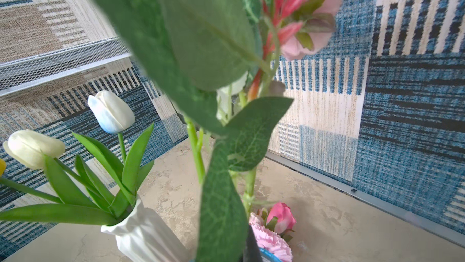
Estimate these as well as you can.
The correct sideways move for the gripper to avoid the white tulip @ (115,115) is to the right.
For the white ribbed vase @ (147,240) versus the white tulip @ (115,115) in the camera frame, the vertical direction is down.
The gripper lines up with the white ribbed vase @ (147,240) by moving to the left.
